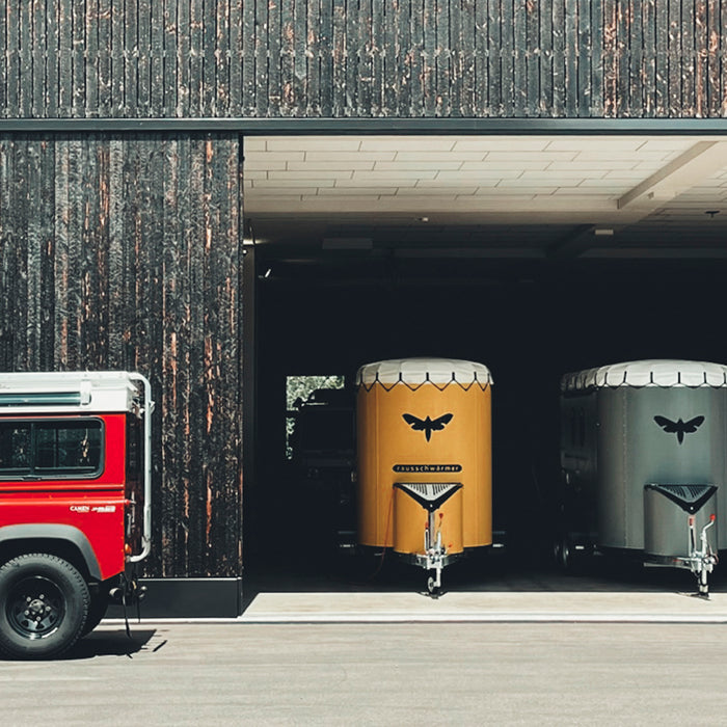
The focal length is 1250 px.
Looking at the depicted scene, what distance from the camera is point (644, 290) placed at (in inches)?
1130

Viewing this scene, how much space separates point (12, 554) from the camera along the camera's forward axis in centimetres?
1102

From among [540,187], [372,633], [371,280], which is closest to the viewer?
[372,633]

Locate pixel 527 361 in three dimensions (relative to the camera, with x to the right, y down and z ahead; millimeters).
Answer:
(3873, -37, 29656)

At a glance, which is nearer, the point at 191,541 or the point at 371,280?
the point at 191,541

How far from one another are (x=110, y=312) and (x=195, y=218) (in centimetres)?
138

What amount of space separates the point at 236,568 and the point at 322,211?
773 centimetres

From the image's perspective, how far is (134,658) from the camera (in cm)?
1095

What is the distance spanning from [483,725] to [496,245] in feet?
54.4

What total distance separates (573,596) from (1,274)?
7.68 metres

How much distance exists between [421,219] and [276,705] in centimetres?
1255

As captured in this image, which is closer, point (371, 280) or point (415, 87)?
point (415, 87)

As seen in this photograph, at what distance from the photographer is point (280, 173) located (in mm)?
16500

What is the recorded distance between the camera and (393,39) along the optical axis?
14.1 meters

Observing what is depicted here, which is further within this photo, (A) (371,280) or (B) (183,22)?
(A) (371,280)

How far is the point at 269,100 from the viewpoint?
13.9 metres

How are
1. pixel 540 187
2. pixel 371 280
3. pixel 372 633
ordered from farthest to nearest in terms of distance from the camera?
1. pixel 371 280
2. pixel 540 187
3. pixel 372 633

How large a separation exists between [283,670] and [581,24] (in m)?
8.06

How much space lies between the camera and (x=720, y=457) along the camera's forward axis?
1620cm

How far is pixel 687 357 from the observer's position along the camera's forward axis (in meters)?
29.1

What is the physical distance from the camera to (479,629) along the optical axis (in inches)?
498

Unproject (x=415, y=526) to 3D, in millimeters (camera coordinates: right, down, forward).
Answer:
(664, 2059, 15867)

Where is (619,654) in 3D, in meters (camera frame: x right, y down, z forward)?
(2.27, 2.59, 11.12)
